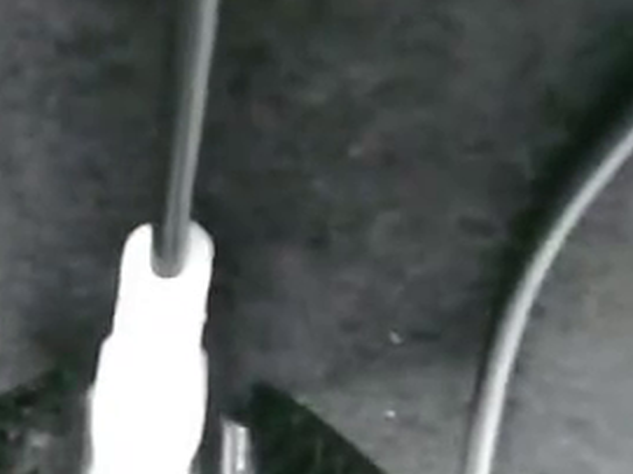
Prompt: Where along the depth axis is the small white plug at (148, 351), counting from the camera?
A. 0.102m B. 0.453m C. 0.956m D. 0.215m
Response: A

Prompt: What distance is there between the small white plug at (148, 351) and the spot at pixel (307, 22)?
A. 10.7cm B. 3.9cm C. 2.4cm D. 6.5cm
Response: B

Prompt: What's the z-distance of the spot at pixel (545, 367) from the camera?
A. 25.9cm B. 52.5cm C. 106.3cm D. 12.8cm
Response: D

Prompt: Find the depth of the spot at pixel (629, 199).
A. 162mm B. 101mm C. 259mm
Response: B

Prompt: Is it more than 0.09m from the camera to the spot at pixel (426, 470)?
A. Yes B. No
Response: A

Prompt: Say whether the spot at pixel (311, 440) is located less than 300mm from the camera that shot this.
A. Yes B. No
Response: A

